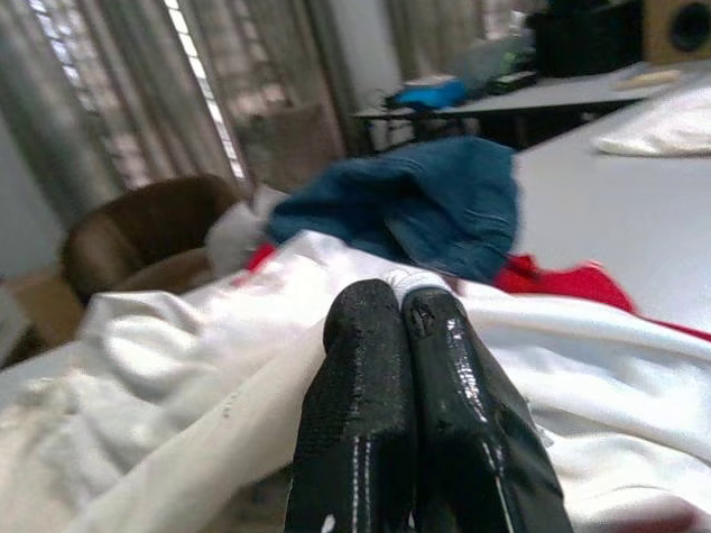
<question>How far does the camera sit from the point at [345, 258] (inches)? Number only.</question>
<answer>13.7</answer>
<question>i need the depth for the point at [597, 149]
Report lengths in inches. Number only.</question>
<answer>29.5</answer>
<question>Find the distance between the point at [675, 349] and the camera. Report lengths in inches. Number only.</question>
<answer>7.6</answer>
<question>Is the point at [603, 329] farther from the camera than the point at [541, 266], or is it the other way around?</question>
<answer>point at [541, 266]</answer>
